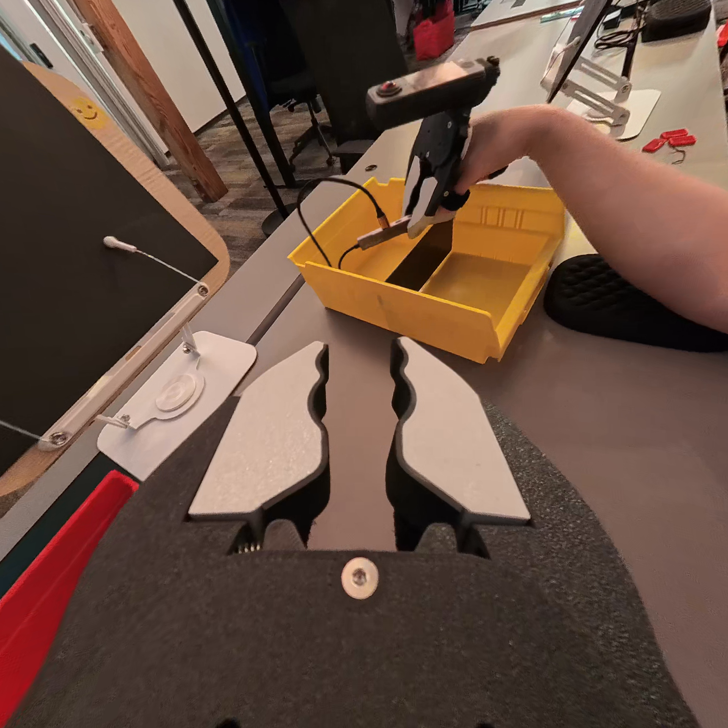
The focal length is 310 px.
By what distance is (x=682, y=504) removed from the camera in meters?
0.250

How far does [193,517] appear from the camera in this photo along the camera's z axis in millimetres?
61

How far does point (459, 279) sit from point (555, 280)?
0.401 feet

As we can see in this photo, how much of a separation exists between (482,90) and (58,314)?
17.72 inches

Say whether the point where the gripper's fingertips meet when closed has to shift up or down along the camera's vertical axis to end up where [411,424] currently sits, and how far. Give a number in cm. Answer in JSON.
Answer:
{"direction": "down", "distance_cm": 2.5}

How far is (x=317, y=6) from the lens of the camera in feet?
3.378

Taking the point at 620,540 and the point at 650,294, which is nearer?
the point at 620,540

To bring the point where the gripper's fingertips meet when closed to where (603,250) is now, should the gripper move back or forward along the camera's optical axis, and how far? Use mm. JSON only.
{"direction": "forward", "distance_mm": 184}

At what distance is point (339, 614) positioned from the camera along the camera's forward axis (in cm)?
4.5

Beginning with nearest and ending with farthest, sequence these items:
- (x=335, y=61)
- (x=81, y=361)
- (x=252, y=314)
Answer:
(x=81, y=361) < (x=252, y=314) < (x=335, y=61)

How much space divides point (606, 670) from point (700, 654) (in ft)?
0.966

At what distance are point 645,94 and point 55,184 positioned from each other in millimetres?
1086

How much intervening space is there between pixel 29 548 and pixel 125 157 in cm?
47.0

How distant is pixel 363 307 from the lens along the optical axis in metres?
0.417

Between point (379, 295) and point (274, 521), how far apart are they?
32.8 centimetres

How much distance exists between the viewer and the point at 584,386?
32.4cm

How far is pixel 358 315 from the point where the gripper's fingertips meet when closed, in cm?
30.7

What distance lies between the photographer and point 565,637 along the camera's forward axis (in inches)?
1.71

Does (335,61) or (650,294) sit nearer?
(650,294)

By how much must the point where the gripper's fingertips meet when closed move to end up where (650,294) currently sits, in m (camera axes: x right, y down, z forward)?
(0.305, -0.065, 0.180)

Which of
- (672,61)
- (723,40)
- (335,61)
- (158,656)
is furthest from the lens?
(723,40)

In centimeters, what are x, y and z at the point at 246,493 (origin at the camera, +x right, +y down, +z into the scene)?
(-2.5, 2.8, 6.6)

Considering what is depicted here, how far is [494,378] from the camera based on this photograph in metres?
0.354

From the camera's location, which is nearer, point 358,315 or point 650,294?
point 650,294

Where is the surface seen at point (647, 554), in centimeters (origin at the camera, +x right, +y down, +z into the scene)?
(22.0, 14.8, 23.8)

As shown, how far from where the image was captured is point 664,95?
2.186ft

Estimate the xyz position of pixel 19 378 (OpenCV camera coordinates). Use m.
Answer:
(-0.292, 0.012, 0.259)
